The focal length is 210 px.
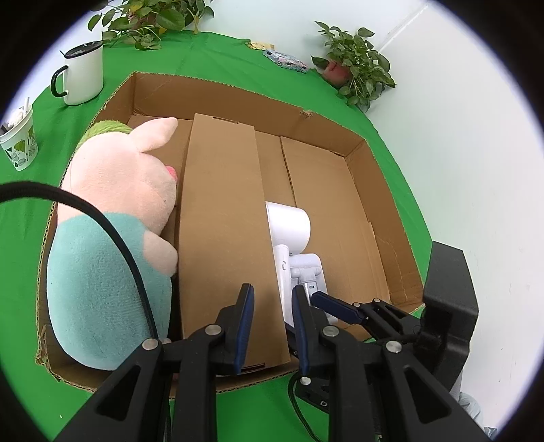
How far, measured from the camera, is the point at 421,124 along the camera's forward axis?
0.598m

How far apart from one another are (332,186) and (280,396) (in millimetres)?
343

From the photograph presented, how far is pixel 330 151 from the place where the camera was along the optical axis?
41.3cm

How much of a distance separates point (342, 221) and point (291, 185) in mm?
108

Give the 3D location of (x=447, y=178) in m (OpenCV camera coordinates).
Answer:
(0.611, -0.203, 0.518)

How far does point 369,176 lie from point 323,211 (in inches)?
5.99

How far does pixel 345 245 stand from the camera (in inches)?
12.62

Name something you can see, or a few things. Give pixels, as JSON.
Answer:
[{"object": "divider", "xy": [221, 218]}]

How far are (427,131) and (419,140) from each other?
0.056m

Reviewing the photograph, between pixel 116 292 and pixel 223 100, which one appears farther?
pixel 223 100

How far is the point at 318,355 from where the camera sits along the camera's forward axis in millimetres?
68

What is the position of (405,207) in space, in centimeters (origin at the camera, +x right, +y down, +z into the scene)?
(41.4, -9.3, 55.5)

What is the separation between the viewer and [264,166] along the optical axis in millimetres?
305

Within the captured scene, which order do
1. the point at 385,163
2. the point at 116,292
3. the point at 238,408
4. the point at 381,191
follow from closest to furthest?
the point at 116,292
the point at 238,408
the point at 381,191
the point at 385,163

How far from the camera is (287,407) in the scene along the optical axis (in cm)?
18.4

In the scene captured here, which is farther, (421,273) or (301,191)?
(421,273)

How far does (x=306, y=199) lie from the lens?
0.318 m

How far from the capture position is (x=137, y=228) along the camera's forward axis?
108 millimetres
